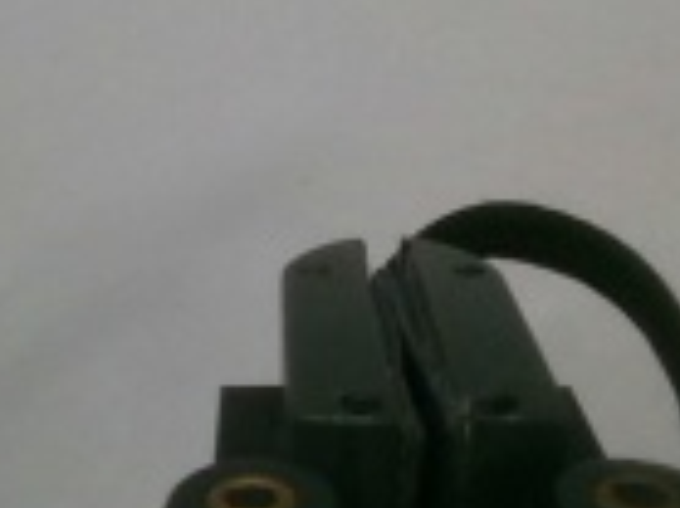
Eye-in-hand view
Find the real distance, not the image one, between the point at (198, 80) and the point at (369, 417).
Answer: about 0.132 m
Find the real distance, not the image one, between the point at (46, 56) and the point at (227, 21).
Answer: about 0.036 m
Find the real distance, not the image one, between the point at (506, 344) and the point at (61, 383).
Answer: about 0.103 m
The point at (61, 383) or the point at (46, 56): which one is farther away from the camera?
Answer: the point at (46, 56)
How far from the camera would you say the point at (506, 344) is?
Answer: about 0.087 m
